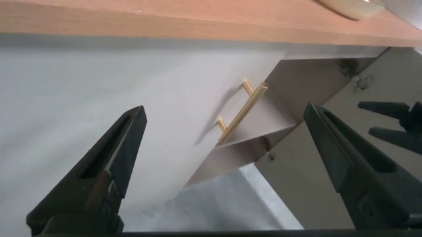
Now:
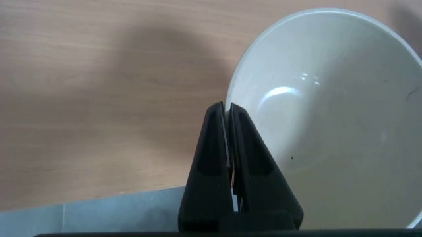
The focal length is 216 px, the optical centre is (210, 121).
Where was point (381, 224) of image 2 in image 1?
out of view
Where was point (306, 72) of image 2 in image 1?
out of view
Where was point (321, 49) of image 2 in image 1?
out of view
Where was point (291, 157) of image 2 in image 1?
out of view
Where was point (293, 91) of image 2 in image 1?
out of view
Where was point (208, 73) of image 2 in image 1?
out of view
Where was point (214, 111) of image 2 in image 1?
on the gripper
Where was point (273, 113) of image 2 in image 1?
out of view
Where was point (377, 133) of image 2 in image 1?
out of view
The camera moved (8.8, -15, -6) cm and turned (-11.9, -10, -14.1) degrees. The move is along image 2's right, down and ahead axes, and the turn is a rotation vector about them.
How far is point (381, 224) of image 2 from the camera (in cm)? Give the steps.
In image 1: out of view, so can't triangulate
Estimated depth ≈ 12.7 cm
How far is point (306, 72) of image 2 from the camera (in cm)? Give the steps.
In image 1: out of view, so can't triangulate
Estimated depth ≈ 16.4 cm
